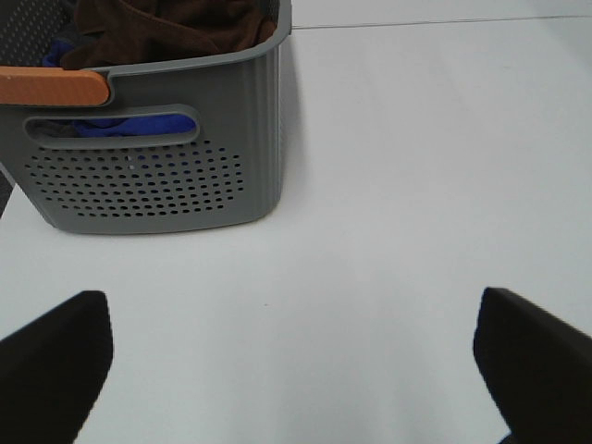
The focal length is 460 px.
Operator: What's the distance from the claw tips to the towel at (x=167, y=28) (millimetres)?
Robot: 382 millimetres.
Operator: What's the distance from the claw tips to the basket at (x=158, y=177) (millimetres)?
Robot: 277 millimetres.
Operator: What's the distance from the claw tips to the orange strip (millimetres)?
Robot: 245 millimetres.
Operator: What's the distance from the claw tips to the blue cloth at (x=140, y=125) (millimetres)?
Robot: 261 millimetres.
